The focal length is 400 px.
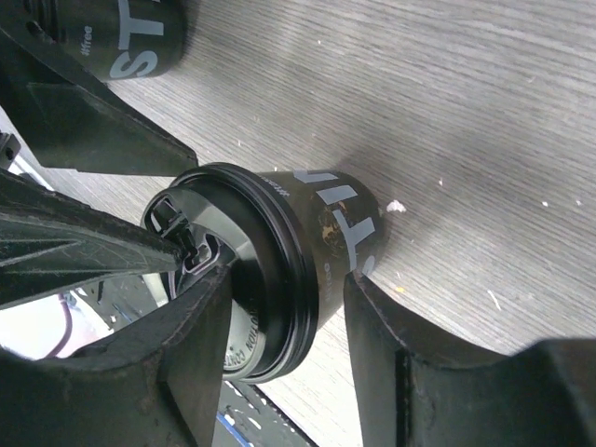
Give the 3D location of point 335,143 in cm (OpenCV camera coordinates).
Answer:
(2.1, -4.4, 22.5)

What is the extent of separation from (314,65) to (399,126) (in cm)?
6.0

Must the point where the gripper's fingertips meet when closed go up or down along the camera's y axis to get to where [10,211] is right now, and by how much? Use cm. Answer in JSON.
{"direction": "up", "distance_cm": 2.4}

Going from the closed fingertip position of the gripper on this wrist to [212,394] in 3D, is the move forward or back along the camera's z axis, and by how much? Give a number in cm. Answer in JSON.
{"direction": "back", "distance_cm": 3.9}

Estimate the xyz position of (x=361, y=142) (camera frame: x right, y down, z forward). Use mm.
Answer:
(34, -43, 215)

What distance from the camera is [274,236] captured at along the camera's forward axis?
0.141m

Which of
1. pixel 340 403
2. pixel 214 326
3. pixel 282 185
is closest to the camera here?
pixel 214 326

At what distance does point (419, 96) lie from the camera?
7.53 inches

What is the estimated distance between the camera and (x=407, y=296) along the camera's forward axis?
0.720ft

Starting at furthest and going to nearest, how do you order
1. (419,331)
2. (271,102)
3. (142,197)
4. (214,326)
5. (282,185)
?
(142,197), (271,102), (282,185), (214,326), (419,331)

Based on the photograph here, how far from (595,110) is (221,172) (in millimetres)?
144

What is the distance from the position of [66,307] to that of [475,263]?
512 millimetres

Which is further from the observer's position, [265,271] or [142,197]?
[142,197]

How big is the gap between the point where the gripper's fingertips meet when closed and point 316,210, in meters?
0.029

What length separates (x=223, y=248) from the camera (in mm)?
146

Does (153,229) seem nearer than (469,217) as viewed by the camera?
Yes

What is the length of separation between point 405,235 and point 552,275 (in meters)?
0.068

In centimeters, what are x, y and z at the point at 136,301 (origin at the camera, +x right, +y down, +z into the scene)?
(-16.5, 8.0, 40.8)

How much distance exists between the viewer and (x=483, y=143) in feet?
0.586

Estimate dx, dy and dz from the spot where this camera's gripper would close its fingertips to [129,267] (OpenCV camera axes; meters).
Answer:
(-0.062, -0.003, 0.007)

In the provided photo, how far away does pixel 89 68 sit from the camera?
0.230 metres

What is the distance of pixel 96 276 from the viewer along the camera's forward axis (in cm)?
15.7

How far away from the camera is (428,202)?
0.657ft

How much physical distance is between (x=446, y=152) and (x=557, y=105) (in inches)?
1.84

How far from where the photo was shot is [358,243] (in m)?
0.178

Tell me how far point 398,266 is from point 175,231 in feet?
0.396

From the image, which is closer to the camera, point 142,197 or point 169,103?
point 169,103
